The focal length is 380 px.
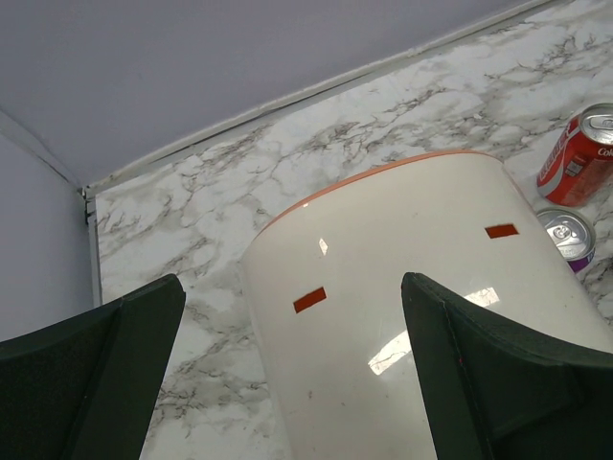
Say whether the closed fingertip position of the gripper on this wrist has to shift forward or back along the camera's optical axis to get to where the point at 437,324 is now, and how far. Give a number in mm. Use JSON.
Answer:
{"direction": "back", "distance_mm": 39}

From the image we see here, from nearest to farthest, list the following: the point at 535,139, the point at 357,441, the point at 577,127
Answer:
the point at 357,441, the point at 577,127, the point at 535,139

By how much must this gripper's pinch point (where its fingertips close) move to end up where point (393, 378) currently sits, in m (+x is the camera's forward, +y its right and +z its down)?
(0.031, 0.047, 0.050)

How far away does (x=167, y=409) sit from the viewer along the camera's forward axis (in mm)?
435

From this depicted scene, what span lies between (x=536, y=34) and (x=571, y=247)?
0.438 m

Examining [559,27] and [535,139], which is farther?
[559,27]

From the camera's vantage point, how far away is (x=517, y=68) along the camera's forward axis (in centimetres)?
56.0

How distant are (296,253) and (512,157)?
16.01 inches

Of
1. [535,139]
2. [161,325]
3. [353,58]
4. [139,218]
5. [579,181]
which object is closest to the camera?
[161,325]

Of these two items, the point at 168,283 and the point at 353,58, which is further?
the point at 353,58

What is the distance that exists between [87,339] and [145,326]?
2.9 centimetres

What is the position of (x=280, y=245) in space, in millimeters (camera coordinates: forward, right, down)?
(228, -18, 6)

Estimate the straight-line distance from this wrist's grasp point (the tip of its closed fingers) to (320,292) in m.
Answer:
0.061

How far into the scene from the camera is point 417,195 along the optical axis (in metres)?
0.214

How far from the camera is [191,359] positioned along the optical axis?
1.497 ft

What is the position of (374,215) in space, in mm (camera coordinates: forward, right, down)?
(212, 37, -11)

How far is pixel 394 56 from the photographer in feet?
2.031

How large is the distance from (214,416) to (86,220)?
39.4cm

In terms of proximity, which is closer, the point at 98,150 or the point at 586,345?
the point at 586,345

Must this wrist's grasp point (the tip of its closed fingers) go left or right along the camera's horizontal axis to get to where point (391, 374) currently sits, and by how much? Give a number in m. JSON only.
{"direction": "right", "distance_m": 0.047}

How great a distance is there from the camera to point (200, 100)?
1.916 ft

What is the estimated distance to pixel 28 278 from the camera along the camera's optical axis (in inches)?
17.91

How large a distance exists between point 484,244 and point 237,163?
1.469 feet

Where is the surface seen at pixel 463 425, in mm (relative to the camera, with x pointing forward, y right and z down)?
(92, 38, 47)

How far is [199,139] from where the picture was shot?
62.2 centimetres

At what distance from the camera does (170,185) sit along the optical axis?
1.929ft

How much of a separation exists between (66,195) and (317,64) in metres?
0.455
